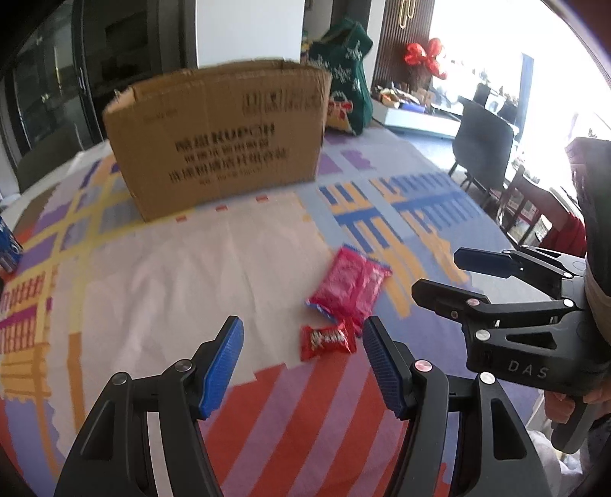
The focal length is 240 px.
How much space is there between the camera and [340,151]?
369 millimetres

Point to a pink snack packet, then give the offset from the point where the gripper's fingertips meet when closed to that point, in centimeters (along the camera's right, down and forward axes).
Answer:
(349, 286), offset (4.0, -1.3, 6.3)

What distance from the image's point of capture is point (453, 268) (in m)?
0.23

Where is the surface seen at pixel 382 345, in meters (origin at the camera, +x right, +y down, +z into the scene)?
(0.033, 0.035, 0.088)

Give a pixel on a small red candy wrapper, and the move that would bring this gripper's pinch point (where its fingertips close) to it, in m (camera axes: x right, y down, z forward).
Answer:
[327, 339], offset (0.019, 0.023, 0.034)

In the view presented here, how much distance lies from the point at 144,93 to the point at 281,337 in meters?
0.36

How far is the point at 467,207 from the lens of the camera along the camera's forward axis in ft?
1.03

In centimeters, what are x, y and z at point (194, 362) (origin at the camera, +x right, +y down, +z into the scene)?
(-4.1, 3.9, 7.7)

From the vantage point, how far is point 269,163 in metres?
0.25

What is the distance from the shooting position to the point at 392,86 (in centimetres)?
185.6

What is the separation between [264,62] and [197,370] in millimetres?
375

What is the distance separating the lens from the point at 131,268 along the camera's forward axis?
0.20 m

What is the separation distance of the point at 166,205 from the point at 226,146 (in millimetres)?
100

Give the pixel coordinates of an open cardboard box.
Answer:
(218,138)

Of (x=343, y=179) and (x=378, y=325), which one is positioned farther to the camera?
(x=343, y=179)

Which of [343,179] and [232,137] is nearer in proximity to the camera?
[232,137]

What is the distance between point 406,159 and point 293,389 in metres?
0.41

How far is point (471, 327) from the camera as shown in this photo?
0.290 ft

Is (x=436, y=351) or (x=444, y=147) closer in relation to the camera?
(x=436, y=351)

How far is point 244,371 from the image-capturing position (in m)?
0.16
